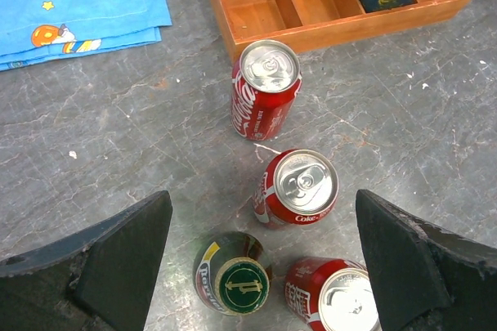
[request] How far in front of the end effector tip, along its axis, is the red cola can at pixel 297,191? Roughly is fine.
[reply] Around 6 cm
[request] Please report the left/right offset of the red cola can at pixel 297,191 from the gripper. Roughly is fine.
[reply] Right by 3 cm
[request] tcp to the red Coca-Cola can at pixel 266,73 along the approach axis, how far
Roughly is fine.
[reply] Around 15 cm
